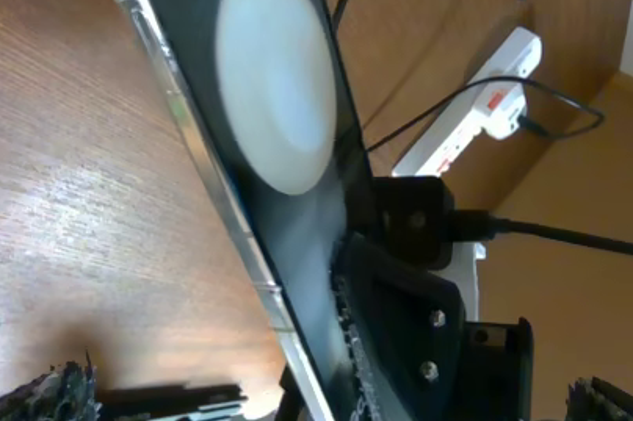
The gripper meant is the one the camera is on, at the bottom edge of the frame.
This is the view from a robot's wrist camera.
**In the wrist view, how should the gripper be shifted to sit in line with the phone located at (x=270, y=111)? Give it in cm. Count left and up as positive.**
(1.5, 4.3)

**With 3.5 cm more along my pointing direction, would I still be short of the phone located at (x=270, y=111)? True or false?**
true

